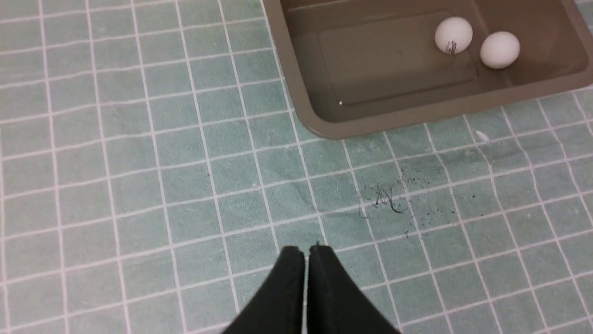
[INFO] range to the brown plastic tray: 477mm
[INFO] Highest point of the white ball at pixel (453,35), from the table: 35mm
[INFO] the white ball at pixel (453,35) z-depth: 471mm
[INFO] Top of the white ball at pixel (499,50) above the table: 43mm
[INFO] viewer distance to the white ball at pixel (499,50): 464mm
